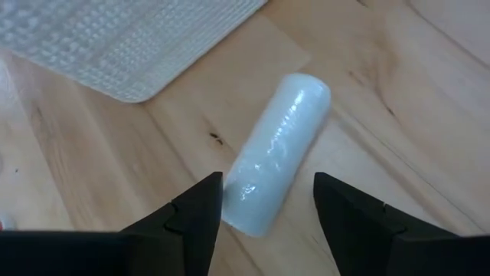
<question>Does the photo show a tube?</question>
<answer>yes</answer>
